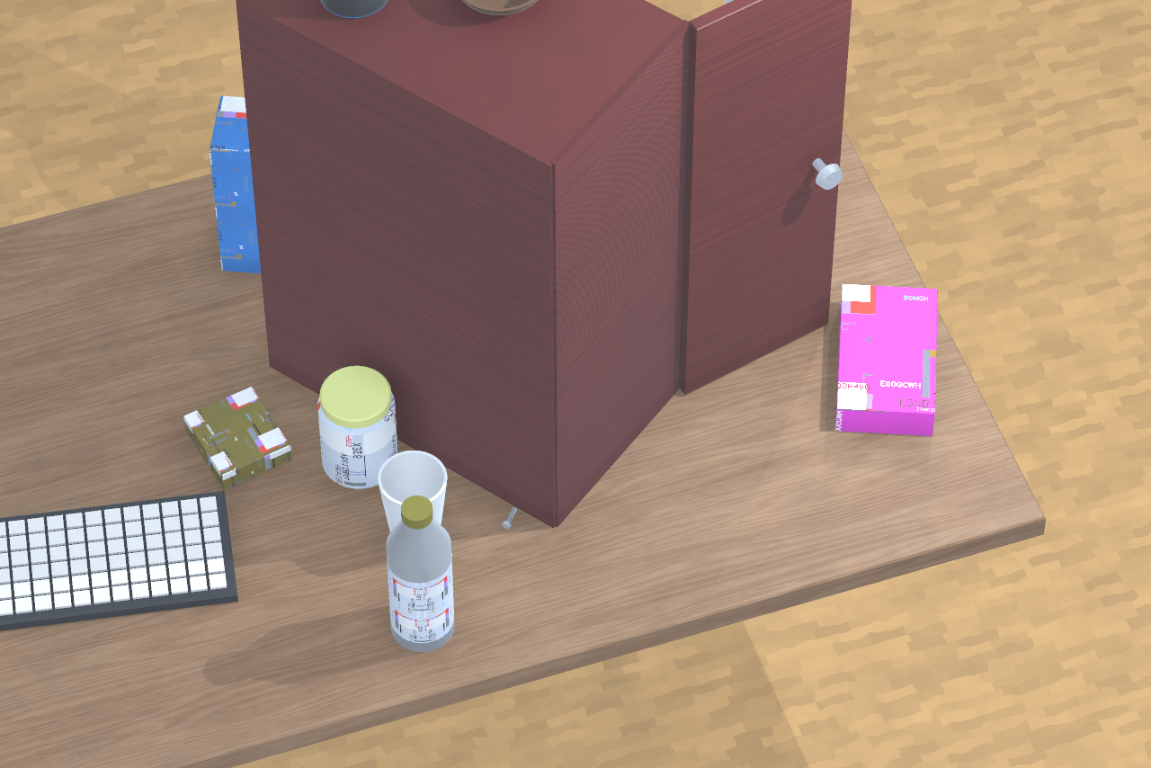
Q: Estimate the real-world distance between the bottle at pixel x=420, y=578 and the box at pixel x=887, y=360. Tell me briefly.
A: Approximately 0.58 m.
Q: For my depth test, please say which of the surface at x=947, y=295 and the jar at pixel x=356, y=425 is the farther object. Answer in a sentence.
A: The surface at x=947, y=295 is deeper.
Q: Is the surface at x=793, y=504 nearer than 2 m to the camera or not? Return a boolean.
A: False
Q: What depth does the camera see the box at pixel x=887, y=360 at? Answer in a sentence.
A: I'd estimate 4.27 m.
Q: Camera-to-bottle at pixel x=420, y=578 range? Answer in a sentence.
A: I'd say 3.99 m.
Q: I need to know: is the surface at x=783, y=342 nearer the camera than the surface at x=1040, y=182 is? Return a boolean.
A: True
